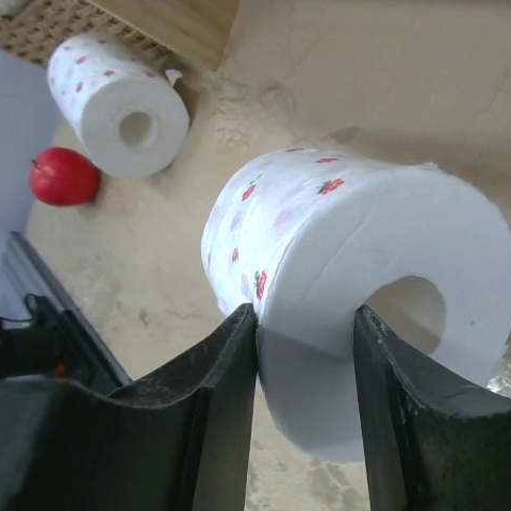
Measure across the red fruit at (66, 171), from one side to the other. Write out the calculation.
Physical span ≈ 7.2 cm
Opposite edges: (58, 205), (72, 151)
Apparent span = √((72 − 58)² + (205 − 151)²) = 56 px
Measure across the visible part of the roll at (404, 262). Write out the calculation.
Physical span ≈ 9.1 cm
Opposite edges: (258, 333), (501, 215)
Apparent span = √((501 − 258)² + (333 − 215)²) = 270 px
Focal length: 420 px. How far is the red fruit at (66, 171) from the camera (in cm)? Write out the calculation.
Distance from the camera = focal length × physical span / apparent span = 420 × 7.2 / 56 = 54.0 cm
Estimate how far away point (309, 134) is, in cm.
35.2
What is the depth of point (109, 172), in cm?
42.8
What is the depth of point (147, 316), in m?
0.469
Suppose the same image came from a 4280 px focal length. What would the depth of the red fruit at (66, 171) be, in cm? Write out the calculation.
Distance from the camera = focal length × physical span / apparent span = 4280 × 7.2 / 56 = 550.3 cm
